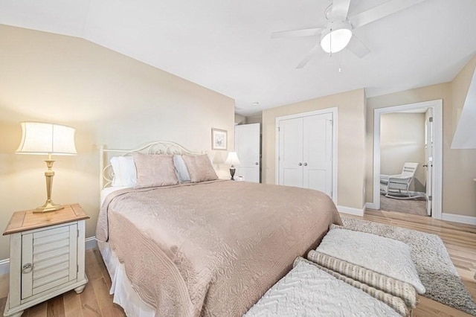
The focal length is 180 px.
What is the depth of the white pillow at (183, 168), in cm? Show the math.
Edge pixels: (177, 154), (185, 182)
Actual span ≈ 40.0 cm
Span in pixels = √((185 - 177)² + (182 - 154)²) = 29 px
Depth = focal length × actual span / span in pixels = 180 × 40.0 / 29 = 248.3 cm
